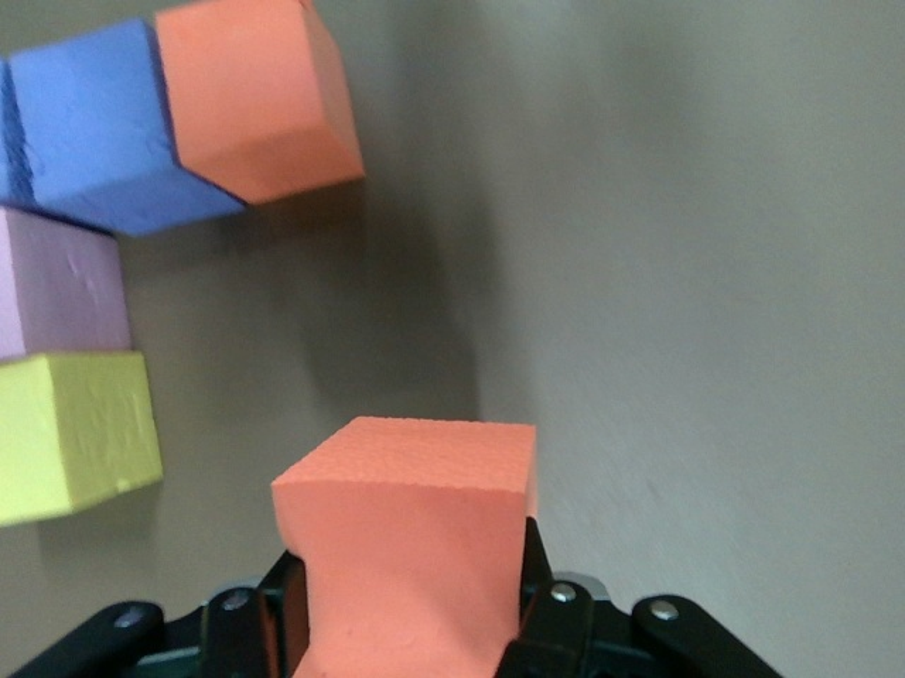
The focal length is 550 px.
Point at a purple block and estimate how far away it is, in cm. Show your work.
Pixel: (61, 278)
Endpoints: (65, 225), (65, 351)
Span in pixels = 351 − 225 = 126 px
Actual span ≈ 5.7 cm
Distance from the camera = focal length × actual span ÷ span in pixels = 550 × 5.7 ÷ 126 = 24.9 cm
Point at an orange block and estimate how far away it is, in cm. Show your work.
Pixel: (400, 514)
Endpoints: (289, 548), (522, 548)
Span in pixels = 522 − 289 = 233 px
Actual span ≈ 5.3 cm
Distance from the camera = focal length × actual span ÷ span in pixels = 550 × 5.3 ÷ 233 = 12.5 cm
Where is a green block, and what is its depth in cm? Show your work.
Pixel: (77, 420)
Endpoints: (59, 354), (83, 509)
Span in pixels = √((83 − 59)² + (509 − 354)²) = 157 px
Actual span ≈ 6.4 cm
Distance from the camera = focal length × actual span ÷ span in pixels = 550 × 6.4 ÷ 157 = 22.4 cm
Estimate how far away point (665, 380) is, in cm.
24.5
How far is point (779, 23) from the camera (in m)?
0.243
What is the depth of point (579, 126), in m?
0.252
